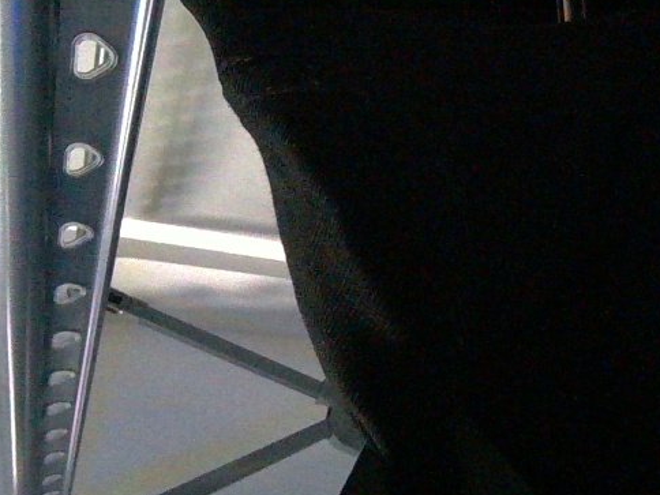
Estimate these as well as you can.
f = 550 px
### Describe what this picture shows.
A metal upright with a row of holes stands on the left, a large dark fabric shape fills the right, and grey bars cross a pale background between them.

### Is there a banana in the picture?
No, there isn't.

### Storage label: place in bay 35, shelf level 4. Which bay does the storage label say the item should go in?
It should go in bay 35.

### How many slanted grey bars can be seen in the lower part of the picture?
There are two slanted grey bars.

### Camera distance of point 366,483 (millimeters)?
68 millimeters

